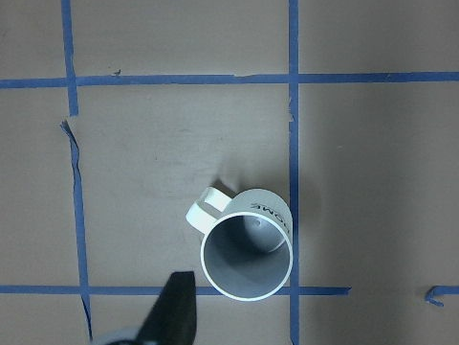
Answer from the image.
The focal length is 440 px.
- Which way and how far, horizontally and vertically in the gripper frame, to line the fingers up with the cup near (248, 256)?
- left 0.062 m; down 0.119 m
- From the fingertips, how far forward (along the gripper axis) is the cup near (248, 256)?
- 0.308 m
